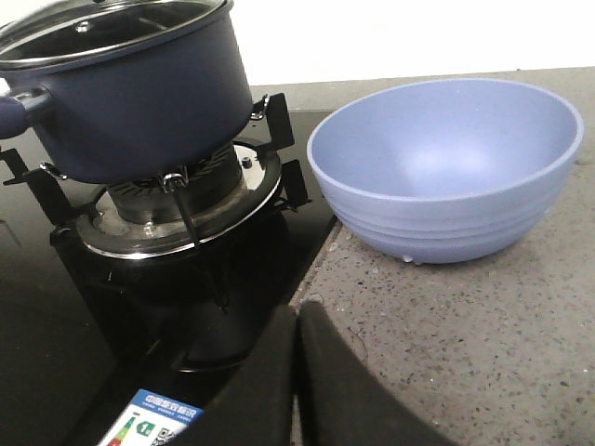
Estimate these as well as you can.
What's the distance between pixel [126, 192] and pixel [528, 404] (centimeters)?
About 29 centimeters

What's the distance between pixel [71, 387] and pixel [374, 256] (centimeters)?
About 19 centimeters

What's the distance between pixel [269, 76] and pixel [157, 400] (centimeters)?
About 47 centimeters

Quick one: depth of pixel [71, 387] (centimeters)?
About 25 centimeters

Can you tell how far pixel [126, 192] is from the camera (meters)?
About 0.35 meters

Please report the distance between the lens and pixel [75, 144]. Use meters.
About 0.29 meters

